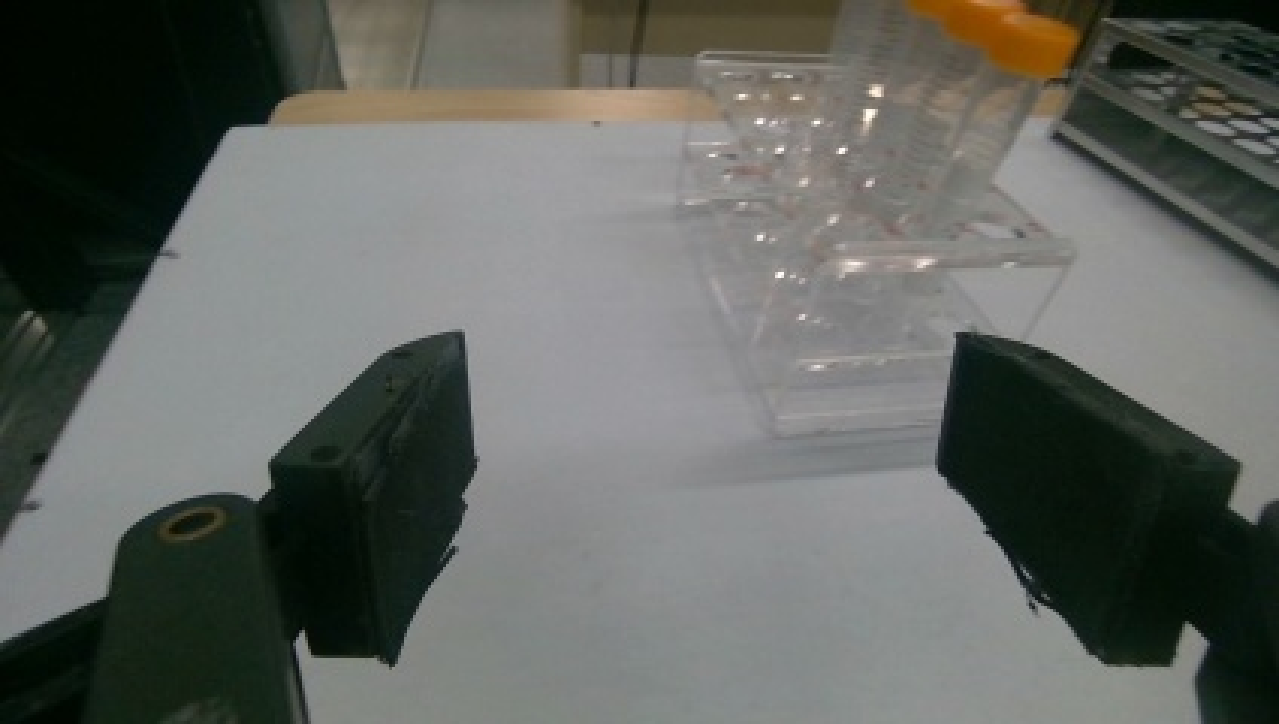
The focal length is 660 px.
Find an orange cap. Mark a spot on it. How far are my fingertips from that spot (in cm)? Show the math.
Where the fingertips would meet: pixel (697, 373), depth ≈ 11.2 cm
Orange cap: pixel (1033, 46), depth ≈ 17.8 cm
Forward = object depth − fingertip depth = 17.8 − 11.2 = 6.6 cm
Right of the fingertips ≈ 9.8 cm
Down from the fingertips ≈ -8.8 cm
Total distance = √(forward² + right² + down²) = √(6.6² + 9.8² + (-8.8)²) = 14.7 cm
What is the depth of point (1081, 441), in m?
0.074
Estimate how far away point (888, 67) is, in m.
0.244
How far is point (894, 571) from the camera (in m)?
0.188
